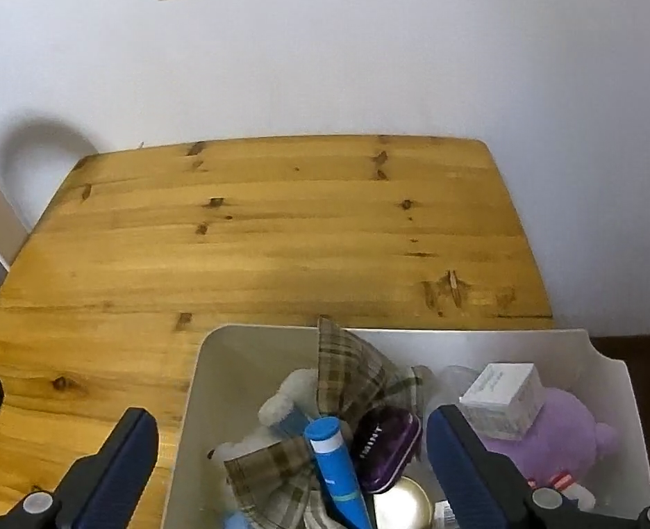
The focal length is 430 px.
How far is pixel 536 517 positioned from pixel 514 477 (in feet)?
0.047

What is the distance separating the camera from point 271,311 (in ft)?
1.392

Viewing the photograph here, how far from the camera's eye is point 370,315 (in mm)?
416

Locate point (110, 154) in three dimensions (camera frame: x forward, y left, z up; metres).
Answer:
(0.675, 0.376, 0.200)

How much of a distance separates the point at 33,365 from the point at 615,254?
1.041m

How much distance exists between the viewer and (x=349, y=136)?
0.638 m

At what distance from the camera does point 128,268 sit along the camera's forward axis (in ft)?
1.564

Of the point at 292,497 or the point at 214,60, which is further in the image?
the point at 214,60

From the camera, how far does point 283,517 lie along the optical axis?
235 millimetres

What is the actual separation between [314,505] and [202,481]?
0.277 ft

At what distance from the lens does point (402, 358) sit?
1.058 feet

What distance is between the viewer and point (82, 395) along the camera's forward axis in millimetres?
368

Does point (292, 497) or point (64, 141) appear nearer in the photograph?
point (292, 497)

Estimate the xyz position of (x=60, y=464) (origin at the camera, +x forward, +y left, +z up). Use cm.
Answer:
(31.9, 25.0, -19.1)

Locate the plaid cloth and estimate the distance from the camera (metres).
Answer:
[343,371], 0.276 metres

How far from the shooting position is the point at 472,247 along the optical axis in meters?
0.469

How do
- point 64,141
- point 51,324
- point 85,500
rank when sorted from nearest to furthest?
point 85,500 < point 51,324 < point 64,141

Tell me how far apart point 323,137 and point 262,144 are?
0.094 metres
